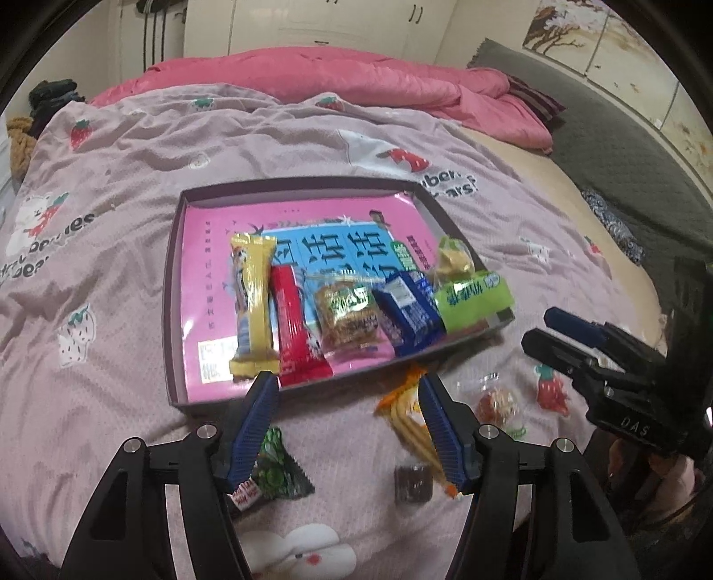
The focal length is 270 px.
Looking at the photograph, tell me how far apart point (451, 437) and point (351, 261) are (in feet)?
0.70

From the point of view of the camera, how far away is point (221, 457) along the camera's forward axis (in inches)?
2.53

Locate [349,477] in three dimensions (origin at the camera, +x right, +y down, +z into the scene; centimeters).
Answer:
(-0.1, 11.9, 16.4)

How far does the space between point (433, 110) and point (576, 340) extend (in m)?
0.91

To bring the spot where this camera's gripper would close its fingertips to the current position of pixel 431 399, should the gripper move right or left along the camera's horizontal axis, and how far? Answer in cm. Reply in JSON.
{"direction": "right", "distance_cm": 3.2}

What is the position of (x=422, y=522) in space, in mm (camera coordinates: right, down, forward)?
(53, 160, 151)

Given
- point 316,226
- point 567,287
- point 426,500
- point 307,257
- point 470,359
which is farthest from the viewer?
point 567,287

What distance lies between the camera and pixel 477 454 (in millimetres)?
67

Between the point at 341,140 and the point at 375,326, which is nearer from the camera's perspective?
the point at 375,326

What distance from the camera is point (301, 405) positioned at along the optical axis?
0.608 ft

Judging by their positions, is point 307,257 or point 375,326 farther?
point 307,257

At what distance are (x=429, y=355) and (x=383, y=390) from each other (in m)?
0.04

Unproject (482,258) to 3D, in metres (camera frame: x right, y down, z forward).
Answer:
(0.168, -0.061, 0.320)

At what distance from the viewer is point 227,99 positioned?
38.0 cm

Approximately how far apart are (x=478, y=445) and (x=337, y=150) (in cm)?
42.7

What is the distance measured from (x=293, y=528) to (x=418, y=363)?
0.15 meters

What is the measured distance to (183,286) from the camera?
0.684ft

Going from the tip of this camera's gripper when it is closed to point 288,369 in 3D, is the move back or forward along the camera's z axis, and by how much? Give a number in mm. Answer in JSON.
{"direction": "forward", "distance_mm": 44}

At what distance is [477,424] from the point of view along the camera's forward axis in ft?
0.26

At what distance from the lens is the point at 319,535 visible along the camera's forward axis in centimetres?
13.4

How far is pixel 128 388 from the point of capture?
0.490 ft

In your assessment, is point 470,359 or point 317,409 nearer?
point 317,409

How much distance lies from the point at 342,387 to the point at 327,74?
727 millimetres

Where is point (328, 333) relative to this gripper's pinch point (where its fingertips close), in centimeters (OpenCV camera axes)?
(-1.6, -1.4, 7.0)

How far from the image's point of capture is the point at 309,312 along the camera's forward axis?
0.666ft

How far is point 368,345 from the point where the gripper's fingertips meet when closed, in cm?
8.0

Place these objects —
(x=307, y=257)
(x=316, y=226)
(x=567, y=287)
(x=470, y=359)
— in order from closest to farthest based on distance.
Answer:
(x=470, y=359)
(x=307, y=257)
(x=316, y=226)
(x=567, y=287)
